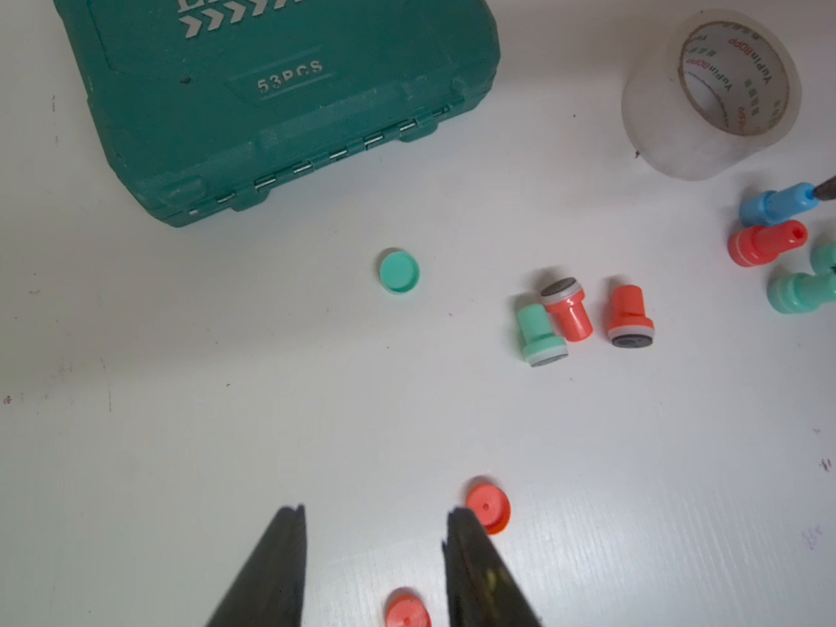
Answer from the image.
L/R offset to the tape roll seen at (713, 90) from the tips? 26.4 cm to the right
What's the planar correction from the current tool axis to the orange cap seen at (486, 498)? 6.7 cm to the right, then 13.7 cm down
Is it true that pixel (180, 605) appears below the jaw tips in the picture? yes
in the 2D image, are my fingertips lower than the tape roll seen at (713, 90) yes
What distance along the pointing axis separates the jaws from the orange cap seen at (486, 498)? approximately 11.6 cm
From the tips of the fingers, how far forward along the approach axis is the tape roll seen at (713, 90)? approximately 29.9 cm
